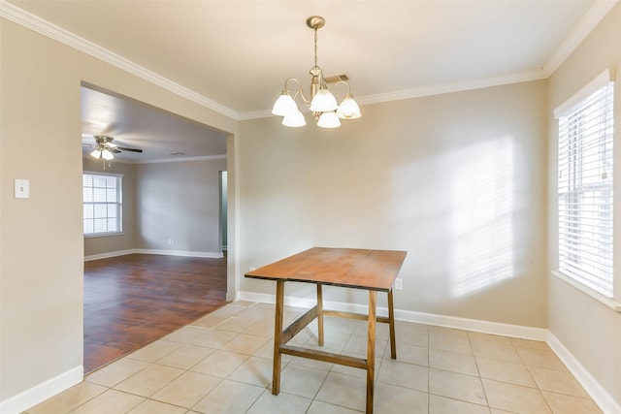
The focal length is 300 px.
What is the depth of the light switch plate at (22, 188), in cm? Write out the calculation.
Endpoints: (22, 179), (22, 198)
True span: about 12.3 cm
Span in the image = 198 - 179 = 19 px
Depth = focal length * true span / span in the image = 300 * 12.3 / 19 = 194.2 cm
